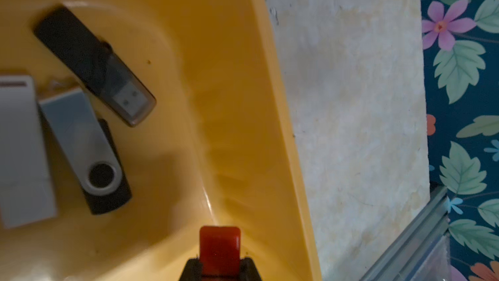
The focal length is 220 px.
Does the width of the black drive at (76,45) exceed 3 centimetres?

No.

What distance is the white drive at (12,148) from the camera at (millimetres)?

88 millimetres.

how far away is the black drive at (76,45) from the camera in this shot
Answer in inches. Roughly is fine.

4 inches.

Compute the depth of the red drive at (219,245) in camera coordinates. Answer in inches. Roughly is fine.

3 inches.

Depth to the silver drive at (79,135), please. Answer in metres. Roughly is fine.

0.10 metres.

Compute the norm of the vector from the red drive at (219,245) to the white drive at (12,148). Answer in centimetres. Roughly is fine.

9 centimetres.

